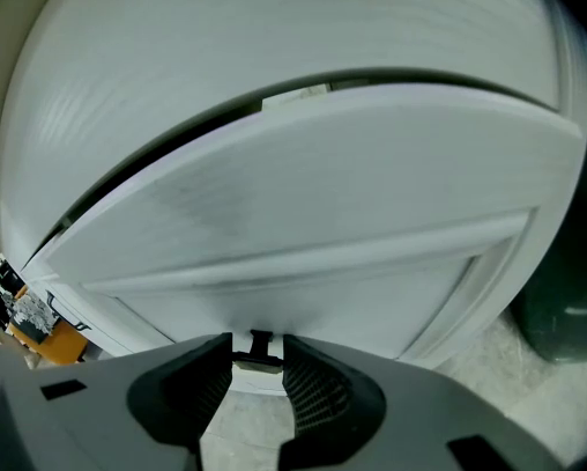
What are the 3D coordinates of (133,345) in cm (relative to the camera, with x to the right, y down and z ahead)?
(-24.9, 17.5, 17.4)

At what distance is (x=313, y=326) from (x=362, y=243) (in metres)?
0.063

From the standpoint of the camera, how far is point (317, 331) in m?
0.097

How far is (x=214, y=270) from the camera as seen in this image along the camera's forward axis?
63 mm

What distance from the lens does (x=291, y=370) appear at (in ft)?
0.306

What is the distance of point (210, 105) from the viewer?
35mm

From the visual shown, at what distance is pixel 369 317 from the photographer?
0.289 feet

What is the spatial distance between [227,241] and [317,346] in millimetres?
77

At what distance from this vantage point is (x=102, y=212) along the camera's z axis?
0.045 metres

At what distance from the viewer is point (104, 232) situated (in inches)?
1.98

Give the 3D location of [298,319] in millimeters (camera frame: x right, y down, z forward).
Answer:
(4, 46, 89)

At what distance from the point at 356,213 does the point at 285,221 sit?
0.020 m

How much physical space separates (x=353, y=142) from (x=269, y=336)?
11.2 centimetres

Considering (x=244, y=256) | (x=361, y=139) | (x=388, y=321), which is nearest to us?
(x=361, y=139)

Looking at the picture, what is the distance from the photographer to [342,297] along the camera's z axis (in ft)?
0.250

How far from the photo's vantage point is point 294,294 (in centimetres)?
7.5

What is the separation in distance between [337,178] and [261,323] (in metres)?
0.087

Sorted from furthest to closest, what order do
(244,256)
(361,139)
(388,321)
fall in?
(388,321)
(244,256)
(361,139)

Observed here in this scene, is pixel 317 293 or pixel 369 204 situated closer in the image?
pixel 369 204

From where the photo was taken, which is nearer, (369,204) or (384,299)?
(369,204)

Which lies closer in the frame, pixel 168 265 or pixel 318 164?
pixel 318 164

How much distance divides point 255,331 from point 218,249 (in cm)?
6.9

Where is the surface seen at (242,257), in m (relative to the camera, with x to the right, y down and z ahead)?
(-0.018, 0.008, 0.060)
